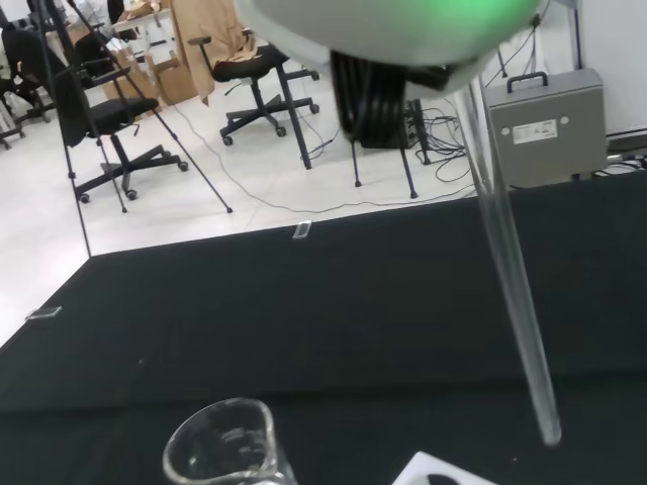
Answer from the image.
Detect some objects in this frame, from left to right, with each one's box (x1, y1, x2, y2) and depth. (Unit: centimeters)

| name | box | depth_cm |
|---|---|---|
| cardboard box | [146, 55, 197, 106] | 506.3 |
| glass beaker | [163, 398, 297, 485] | 41.2 |
| black office chair | [188, 36, 319, 170] | 360.7 |
| black tripod | [350, 100, 432, 199] | 302.7 |
| gray metal case | [485, 70, 607, 187] | 216.7 |

